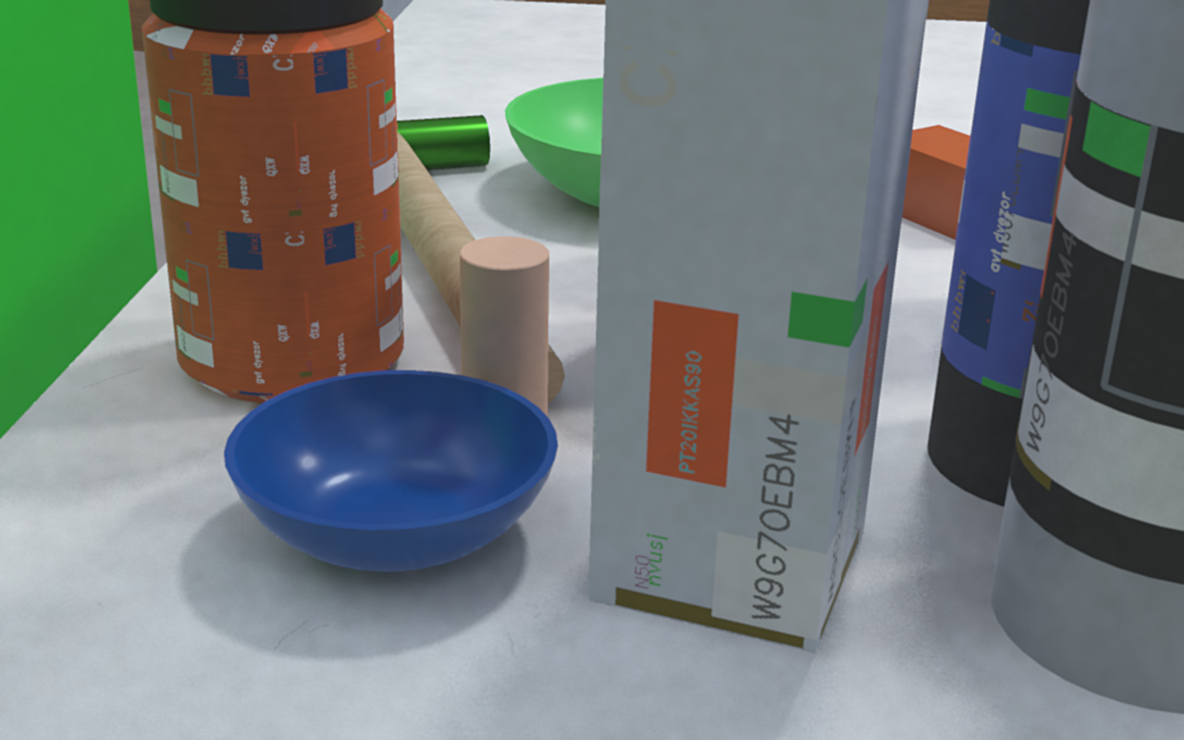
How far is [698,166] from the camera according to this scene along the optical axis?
370 mm

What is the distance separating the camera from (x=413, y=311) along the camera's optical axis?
62.3 cm

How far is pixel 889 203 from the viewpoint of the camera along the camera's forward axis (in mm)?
400

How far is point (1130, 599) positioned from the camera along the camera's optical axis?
0.388m

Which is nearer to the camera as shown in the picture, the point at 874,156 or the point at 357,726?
the point at 874,156

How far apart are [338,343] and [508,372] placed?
0.246 ft

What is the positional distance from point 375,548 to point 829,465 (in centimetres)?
12.8

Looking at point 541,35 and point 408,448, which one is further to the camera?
point 541,35

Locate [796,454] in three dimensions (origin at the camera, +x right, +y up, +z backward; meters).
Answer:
(0.054, -0.022, -0.393)

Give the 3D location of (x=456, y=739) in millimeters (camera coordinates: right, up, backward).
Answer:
(-34, -94, -381)

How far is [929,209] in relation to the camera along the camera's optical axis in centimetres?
72.4

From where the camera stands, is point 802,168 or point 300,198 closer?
point 802,168

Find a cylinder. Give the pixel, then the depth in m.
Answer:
(506,314), 0.488 m

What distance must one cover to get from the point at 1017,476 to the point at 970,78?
0.629 m

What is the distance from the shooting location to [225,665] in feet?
1.331

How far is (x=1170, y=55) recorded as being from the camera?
338 mm

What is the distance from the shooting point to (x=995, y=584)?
436 mm

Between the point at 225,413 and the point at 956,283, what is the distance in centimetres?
25.9
